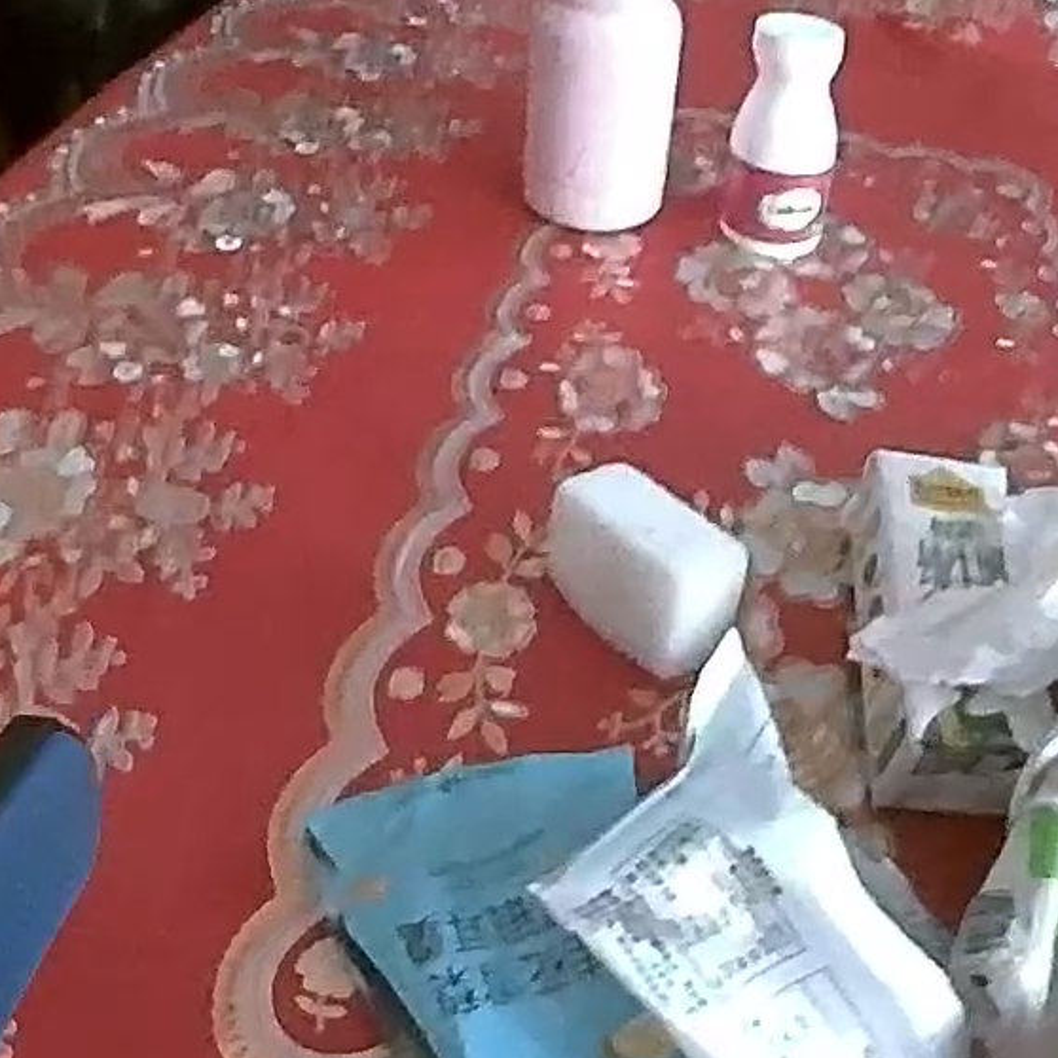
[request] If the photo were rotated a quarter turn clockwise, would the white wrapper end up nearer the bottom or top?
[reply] bottom
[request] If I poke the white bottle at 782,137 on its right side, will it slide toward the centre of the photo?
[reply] yes
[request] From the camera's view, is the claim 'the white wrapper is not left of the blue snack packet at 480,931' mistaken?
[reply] no
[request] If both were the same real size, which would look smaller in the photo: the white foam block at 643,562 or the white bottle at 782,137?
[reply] the white bottle
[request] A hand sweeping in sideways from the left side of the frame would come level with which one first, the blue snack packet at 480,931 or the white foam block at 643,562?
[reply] the blue snack packet
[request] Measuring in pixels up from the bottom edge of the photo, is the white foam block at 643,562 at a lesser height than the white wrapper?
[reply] no
